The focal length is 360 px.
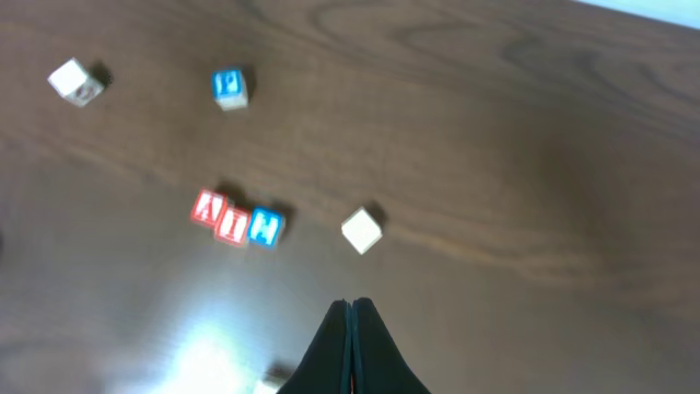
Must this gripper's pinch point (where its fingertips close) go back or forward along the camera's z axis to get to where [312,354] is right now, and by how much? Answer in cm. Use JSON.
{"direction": "back", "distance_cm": 2.8}

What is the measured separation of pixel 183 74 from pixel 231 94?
0.279 feet

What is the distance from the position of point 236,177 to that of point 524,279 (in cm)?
33.7

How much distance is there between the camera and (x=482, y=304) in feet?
1.250

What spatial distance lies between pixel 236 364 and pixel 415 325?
191mm

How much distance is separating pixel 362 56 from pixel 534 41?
0.213 m

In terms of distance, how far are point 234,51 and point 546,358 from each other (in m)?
0.490

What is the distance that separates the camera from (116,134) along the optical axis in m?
0.403

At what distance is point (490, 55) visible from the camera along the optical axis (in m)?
0.428

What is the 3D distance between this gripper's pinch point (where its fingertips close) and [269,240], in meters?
0.273

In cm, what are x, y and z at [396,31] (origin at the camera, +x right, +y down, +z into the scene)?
(6.1, -19.9, 43.0)

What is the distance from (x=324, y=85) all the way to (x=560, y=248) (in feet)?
1.066

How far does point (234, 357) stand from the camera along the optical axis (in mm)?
368

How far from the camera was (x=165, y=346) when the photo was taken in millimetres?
369

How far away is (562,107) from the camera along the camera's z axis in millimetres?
419

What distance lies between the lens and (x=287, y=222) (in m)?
0.391

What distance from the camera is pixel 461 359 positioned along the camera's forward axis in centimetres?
37.2

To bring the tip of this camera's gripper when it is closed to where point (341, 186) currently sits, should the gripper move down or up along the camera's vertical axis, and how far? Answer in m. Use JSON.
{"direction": "up", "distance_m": 0.045}

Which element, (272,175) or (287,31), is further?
(287,31)

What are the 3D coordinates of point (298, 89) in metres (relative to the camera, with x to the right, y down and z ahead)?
(-0.057, -0.124, 0.415)

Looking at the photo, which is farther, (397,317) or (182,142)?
(182,142)

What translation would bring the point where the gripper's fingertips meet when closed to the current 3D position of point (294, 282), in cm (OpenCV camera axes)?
(-5.6, 5.9, 28.7)

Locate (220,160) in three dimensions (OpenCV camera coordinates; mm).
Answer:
(-143, -39, 400)

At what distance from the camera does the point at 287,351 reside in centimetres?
37.0
